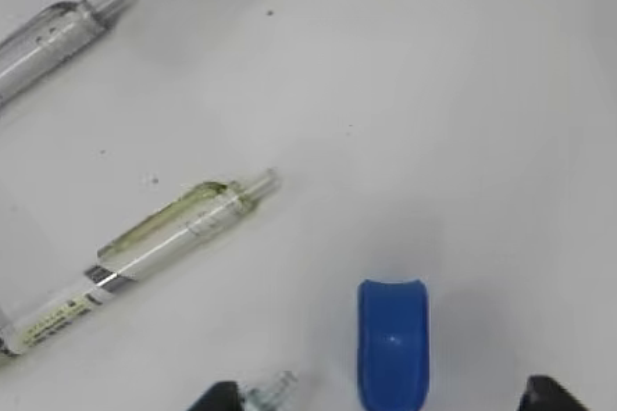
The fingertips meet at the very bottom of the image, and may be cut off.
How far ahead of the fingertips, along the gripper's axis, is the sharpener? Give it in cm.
5.6

